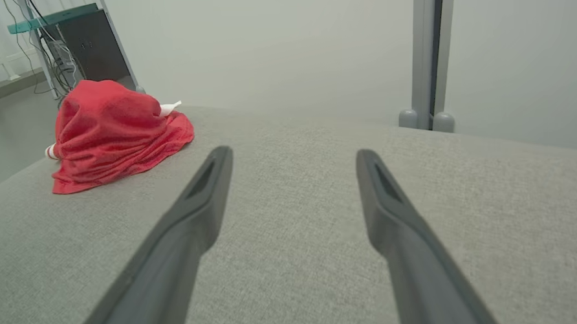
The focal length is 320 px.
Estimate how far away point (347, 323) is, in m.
0.184
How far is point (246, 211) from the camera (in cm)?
28.2
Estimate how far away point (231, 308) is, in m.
0.205
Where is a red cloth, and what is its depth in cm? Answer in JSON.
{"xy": [116, 137], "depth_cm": 36.1}
